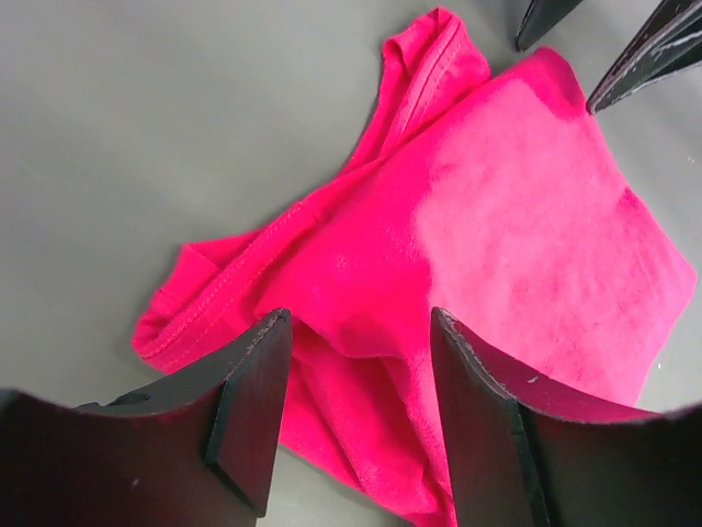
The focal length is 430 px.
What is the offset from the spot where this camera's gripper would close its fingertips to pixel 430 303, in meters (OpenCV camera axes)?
(0.030, -0.003, 0.030)

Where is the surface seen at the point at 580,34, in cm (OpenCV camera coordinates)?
(15.3, -15.6, 28.9)

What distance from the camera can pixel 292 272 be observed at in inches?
6.73

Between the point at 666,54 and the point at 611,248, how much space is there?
0.102 meters

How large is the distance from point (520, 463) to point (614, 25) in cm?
35.4

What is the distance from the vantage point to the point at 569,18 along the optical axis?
0.284 meters

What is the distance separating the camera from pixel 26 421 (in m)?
0.038

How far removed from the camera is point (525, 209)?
0.224 metres

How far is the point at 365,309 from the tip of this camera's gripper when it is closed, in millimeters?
22

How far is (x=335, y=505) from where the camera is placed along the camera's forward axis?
0.197 metres

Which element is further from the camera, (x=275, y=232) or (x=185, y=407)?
(x=275, y=232)

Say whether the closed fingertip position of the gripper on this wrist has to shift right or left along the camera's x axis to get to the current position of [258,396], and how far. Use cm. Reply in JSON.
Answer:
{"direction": "left", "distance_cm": 2.5}

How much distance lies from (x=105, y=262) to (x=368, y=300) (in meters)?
0.101

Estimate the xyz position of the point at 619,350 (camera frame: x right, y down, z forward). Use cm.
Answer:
(14.1, 4.7, 22.8)

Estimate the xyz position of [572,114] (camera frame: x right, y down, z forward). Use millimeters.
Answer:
(124, -86, 245)

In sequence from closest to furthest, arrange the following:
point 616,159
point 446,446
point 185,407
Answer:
point 185,407 < point 446,446 < point 616,159

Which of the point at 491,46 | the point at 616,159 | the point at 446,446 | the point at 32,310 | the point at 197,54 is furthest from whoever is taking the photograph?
the point at 616,159

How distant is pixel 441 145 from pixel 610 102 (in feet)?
0.354

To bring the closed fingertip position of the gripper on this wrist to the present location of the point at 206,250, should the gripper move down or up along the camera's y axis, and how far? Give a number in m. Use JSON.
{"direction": "up", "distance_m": 0.025}

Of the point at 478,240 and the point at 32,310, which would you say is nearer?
the point at 32,310

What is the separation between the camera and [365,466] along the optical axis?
0.186 meters

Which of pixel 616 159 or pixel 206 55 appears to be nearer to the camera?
pixel 206 55

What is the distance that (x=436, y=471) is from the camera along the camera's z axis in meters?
0.182

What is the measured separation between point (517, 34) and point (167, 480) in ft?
0.962

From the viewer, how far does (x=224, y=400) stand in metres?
0.080

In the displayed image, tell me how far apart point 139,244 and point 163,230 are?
0.41 inches

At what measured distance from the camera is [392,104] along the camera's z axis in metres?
0.216
